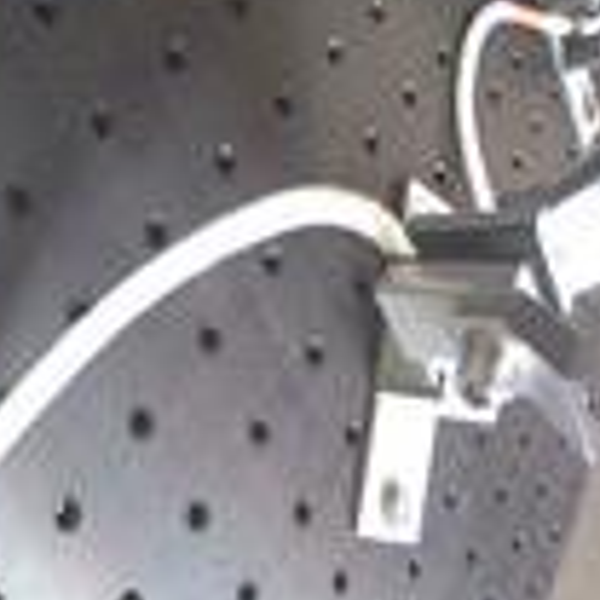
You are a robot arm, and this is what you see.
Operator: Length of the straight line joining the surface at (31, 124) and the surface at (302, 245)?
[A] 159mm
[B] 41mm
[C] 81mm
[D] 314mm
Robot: C
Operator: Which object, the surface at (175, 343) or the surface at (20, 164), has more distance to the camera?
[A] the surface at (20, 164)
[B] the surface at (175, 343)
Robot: B
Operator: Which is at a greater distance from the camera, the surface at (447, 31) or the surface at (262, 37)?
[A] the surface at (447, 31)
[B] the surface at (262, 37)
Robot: A
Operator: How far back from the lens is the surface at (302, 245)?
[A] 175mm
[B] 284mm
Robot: A
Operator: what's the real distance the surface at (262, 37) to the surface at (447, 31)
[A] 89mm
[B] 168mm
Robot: A
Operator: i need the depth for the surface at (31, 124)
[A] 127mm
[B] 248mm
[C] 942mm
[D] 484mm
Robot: A
